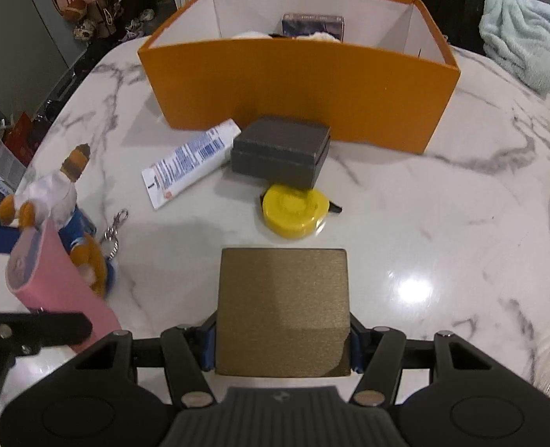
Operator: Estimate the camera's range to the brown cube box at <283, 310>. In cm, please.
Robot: 11.1
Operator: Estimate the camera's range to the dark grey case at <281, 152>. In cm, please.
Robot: 23.2
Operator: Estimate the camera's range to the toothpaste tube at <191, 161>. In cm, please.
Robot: 27.7
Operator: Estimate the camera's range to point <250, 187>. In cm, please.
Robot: 27.9
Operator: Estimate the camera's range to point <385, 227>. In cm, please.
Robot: 24.7
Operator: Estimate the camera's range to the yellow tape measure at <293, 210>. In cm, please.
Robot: 24.6
